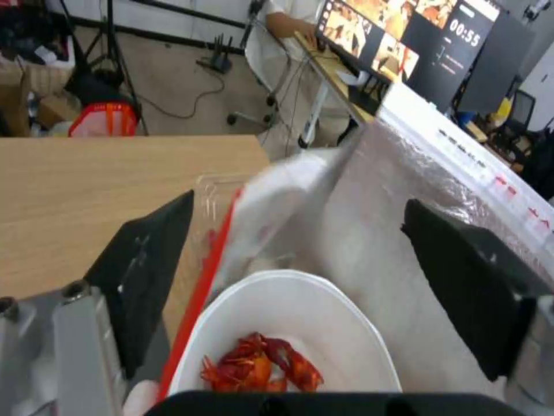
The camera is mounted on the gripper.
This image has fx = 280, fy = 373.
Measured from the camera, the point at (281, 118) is 1.68 metres away.
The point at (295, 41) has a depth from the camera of 1.57 metres.
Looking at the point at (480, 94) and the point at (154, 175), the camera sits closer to the point at (154, 175).
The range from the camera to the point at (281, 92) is 1.68 metres.
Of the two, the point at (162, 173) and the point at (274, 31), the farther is the point at (274, 31).
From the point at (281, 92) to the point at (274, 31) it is 0.26 metres.
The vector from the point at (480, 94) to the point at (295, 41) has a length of 0.98 metres.
